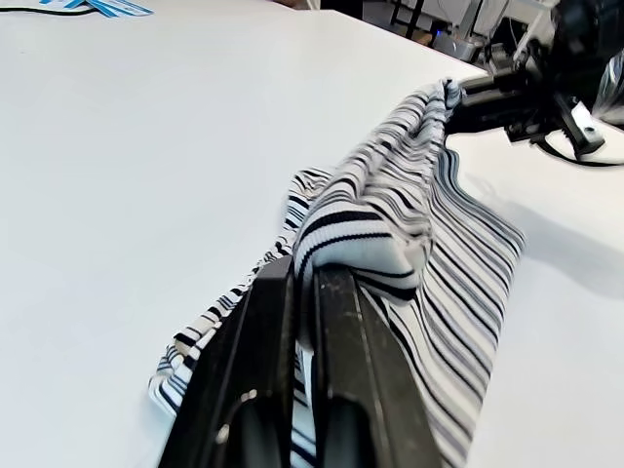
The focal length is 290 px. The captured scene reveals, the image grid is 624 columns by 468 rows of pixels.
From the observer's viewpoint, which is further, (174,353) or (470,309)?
(470,309)

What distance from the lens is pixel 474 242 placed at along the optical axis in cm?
23.0

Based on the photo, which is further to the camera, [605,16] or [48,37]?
[48,37]

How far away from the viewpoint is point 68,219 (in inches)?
7.39

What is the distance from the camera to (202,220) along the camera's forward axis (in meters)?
0.211

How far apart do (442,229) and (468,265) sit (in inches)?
1.35

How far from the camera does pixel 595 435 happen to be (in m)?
0.169

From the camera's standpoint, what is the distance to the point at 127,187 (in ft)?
0.708

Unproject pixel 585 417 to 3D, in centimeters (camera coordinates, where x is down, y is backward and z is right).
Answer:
(10.1, -17.5, 16.3)

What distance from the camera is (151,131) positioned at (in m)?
0.266

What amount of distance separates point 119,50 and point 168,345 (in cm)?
39.7

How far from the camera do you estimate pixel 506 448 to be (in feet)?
0.507

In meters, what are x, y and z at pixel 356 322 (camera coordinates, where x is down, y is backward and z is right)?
(0.016, -0.064, 0.009)

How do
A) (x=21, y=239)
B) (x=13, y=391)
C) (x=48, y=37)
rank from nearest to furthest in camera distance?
1. (x=13, y=391)
2. (x=21, y=239)
3. (x=48, y=37)

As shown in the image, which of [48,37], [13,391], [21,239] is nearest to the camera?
[13,391]

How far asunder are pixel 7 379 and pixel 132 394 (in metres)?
0.054

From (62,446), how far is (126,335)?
0.049 meters

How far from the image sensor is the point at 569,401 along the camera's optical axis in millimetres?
180

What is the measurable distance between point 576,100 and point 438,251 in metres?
0.168

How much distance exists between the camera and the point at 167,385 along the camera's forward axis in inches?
5.21

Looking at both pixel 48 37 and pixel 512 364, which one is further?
pixel 48 37

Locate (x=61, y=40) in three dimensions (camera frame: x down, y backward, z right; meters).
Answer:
(-0.254, -0.348, -0.304)
